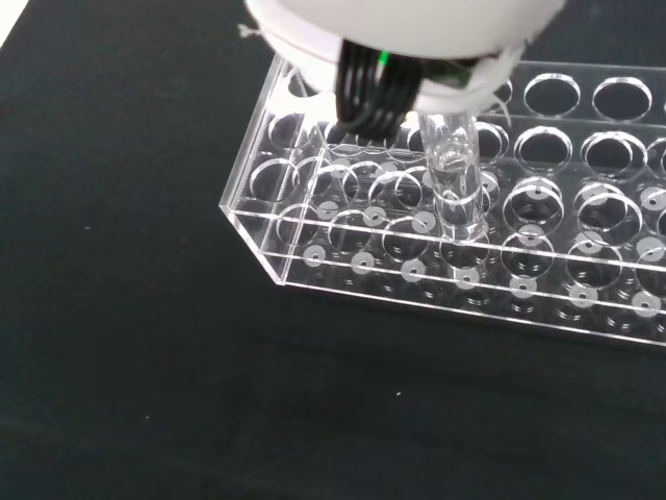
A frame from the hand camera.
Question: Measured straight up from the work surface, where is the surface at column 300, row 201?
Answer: Its height is 23 millimetres.

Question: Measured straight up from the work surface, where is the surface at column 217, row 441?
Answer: Its height is 0 millimetres.

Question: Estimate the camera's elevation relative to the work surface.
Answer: The camera is at 268 millimetres.

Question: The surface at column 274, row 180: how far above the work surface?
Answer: It's 56 millimetres up.

